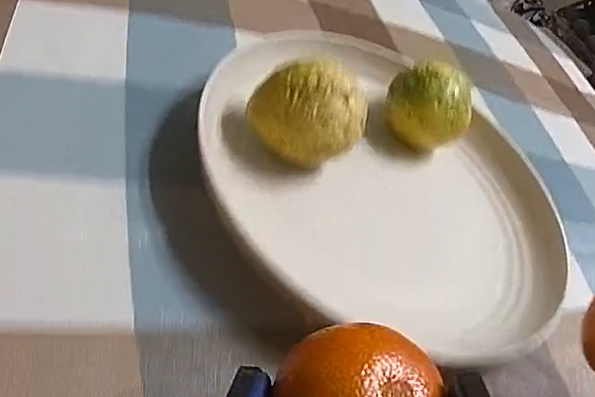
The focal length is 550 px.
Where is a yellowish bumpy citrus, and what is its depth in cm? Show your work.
Location: (306, 111)
Edges: (261, 140), (358, 82)
Apparent span = √((358 - 261)² + (140 - 82)²) = 113 px
Real span ≈ 4.9 cm
Depth = focal length × real span / apparent span = 550 × 4.9 / 113 = 23.8 cm
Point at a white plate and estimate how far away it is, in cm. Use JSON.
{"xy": [444, 248], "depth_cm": 27.0}
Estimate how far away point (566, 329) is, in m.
0.284
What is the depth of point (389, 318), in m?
0.226
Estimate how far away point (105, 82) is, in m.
0.234
